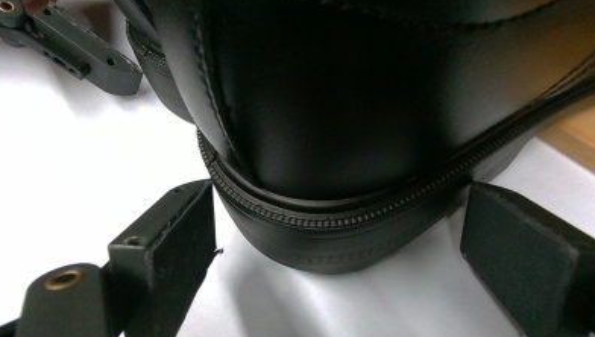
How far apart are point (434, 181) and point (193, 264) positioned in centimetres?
6.0

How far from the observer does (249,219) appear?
7.8 cm

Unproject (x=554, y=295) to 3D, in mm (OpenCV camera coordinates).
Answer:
(50, 25, 62)

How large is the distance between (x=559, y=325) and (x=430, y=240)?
0.05 meters

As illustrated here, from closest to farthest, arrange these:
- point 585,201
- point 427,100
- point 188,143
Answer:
point 427,100 → point 585,201 → point 188,143

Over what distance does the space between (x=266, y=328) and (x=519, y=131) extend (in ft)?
0.30

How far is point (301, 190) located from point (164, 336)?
42 mm

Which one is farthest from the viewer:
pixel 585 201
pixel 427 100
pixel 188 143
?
pixel 188 143

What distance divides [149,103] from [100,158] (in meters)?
0.04

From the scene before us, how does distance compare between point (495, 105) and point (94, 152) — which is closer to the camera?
point (495, 105)

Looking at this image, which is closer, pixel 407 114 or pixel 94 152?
pixel 407 114

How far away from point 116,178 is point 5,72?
0.13 metres

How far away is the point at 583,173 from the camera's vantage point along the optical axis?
0.12 m

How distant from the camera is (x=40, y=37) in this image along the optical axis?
0.498 ft

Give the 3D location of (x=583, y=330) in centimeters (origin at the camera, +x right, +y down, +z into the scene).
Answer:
(5.6, 3.2, 6.2)

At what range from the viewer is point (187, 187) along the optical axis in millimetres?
86

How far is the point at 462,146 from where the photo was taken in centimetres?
7.4

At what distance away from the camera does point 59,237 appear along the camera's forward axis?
136 millimetres

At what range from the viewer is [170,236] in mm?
69

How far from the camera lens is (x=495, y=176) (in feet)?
0.35

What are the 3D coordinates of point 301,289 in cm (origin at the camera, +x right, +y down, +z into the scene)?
(0.1, 4.0, 11.0)

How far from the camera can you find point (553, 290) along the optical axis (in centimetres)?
6.3
